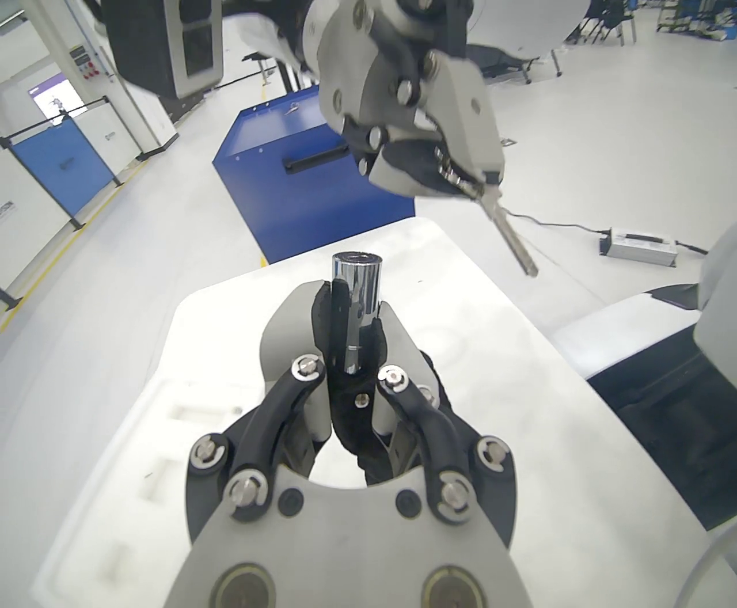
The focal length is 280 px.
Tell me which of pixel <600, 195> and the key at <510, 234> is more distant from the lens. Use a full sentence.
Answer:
Of pixel <600, 195> and the key at <510, 234>, the one with the larger depth is pixel <600, 195>.
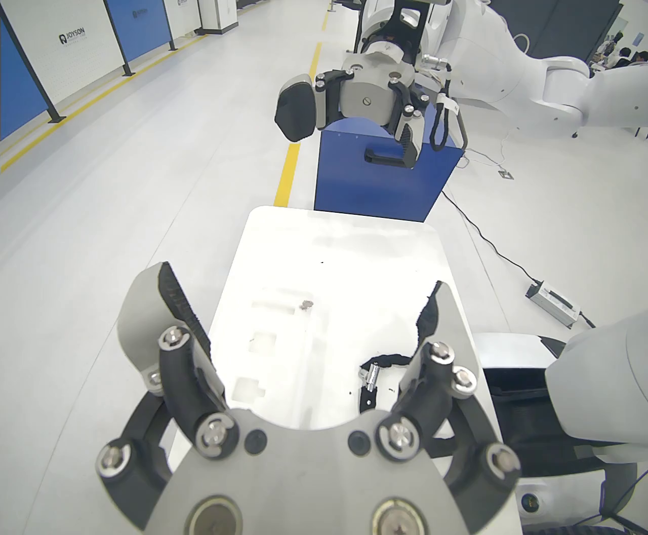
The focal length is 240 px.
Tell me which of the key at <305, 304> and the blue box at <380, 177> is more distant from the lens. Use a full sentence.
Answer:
Of the key at <305, 304> and the blue box at <380, 177>, the one with the larger depth is the blue box.
